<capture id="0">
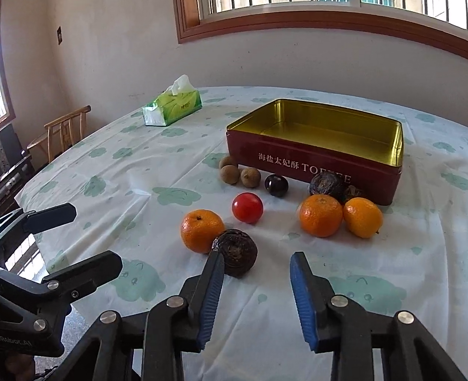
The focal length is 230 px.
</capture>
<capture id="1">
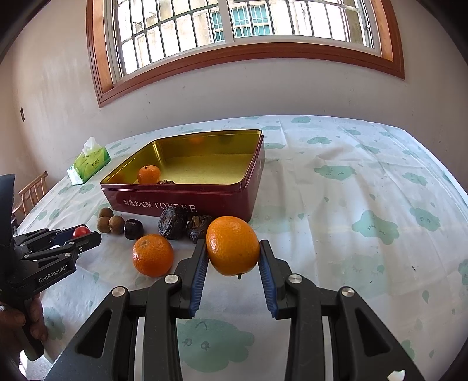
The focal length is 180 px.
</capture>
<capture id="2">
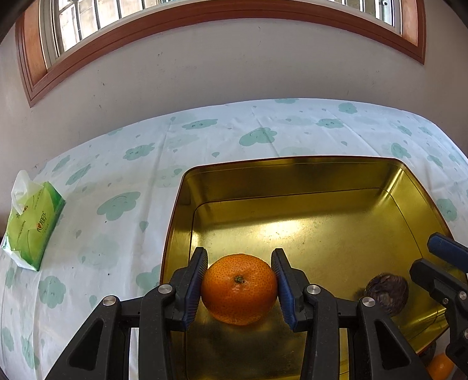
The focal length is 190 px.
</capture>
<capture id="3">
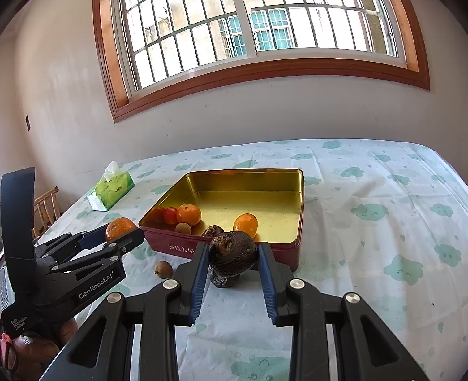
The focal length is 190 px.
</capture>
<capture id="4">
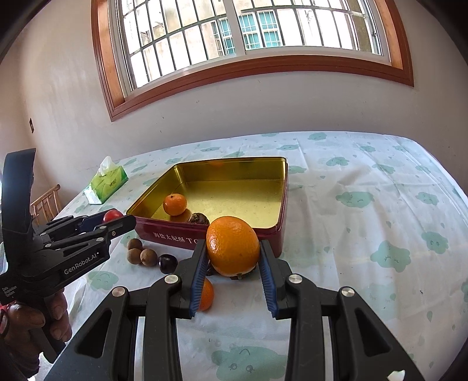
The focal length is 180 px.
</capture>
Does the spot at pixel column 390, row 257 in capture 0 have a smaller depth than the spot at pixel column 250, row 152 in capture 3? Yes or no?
yes
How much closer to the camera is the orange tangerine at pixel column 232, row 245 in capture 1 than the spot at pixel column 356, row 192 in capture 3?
20.3 cm
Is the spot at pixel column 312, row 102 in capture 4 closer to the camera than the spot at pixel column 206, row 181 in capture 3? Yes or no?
no
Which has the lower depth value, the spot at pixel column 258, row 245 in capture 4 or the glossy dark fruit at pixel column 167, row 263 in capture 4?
the spot at pixel column 258, row 245 in capture 4
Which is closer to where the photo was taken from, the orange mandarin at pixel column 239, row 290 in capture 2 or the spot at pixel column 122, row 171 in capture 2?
the orange mandarin at pixel column 239, row 290 in capture 2
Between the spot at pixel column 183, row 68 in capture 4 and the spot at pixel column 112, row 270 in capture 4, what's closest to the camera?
the spot at pixel column 112, row 270 in capture 4
